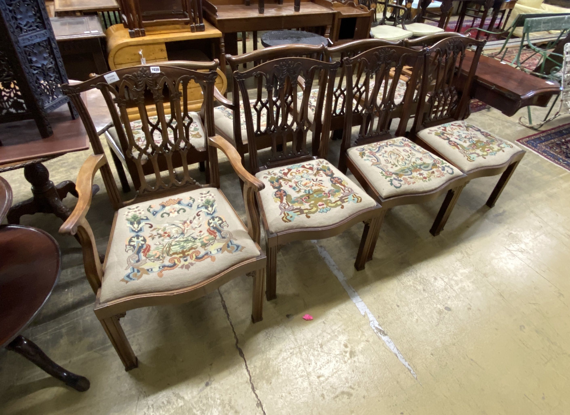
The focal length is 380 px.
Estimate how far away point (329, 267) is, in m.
1.86
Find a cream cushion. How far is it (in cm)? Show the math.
Position in the image: (174, 243)
Edge pixels: (104, 269), (240, 220)
Size in the image = √((240 - 104)² + (269 - 220)²) = 145 px
Real size ≈ 50.9 cm
Depth = focal length × real size / size in the image = 380 × 50.9 / 145 = 133.4 cm
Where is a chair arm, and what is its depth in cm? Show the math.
Position in the image: (82, 223)
Edge pixels: (88, 157), (93, 292)
Size in the image = √((93 - 88)² + (292 - 157)²) = 135 px
Real size ≈ 42.9 cm
Depth = focal length × real size / size in the image = 380 × 42.9 / 135 = 120.8 cm
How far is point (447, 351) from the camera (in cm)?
155.6
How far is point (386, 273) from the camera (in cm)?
184.7
